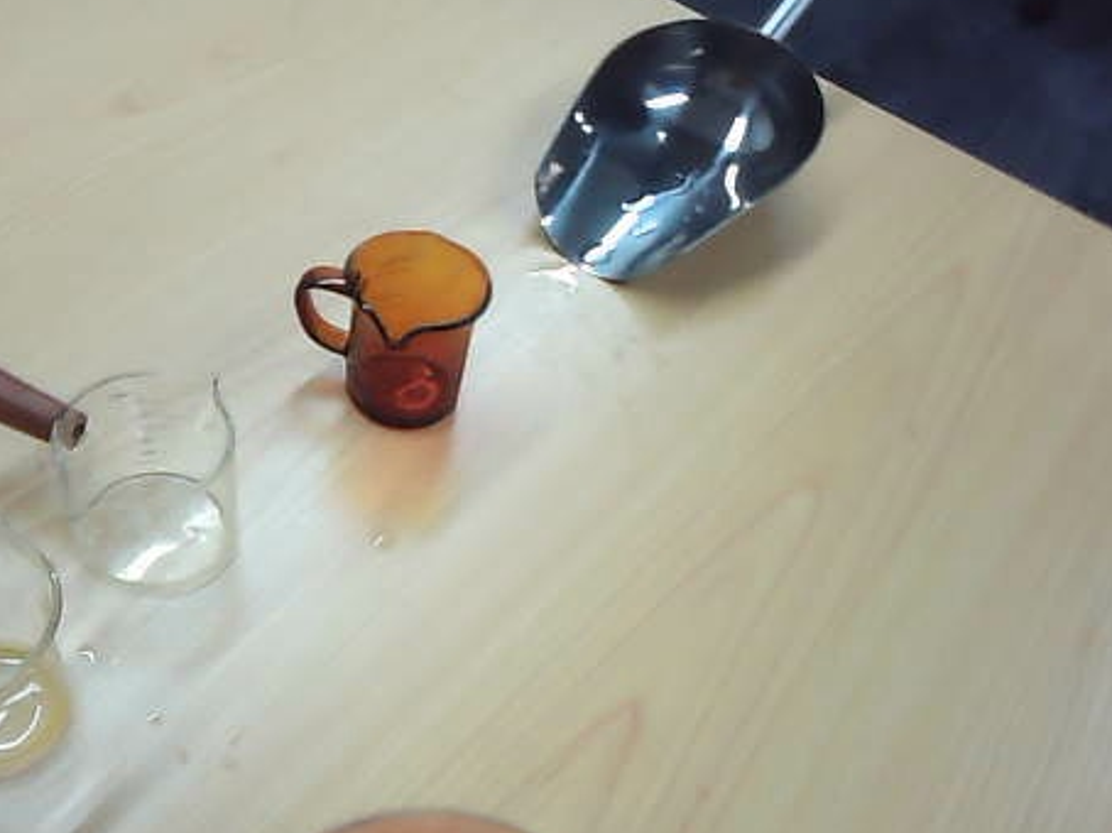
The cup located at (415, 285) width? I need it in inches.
2.5 inches

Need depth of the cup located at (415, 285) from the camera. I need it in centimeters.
45.3 centimeters

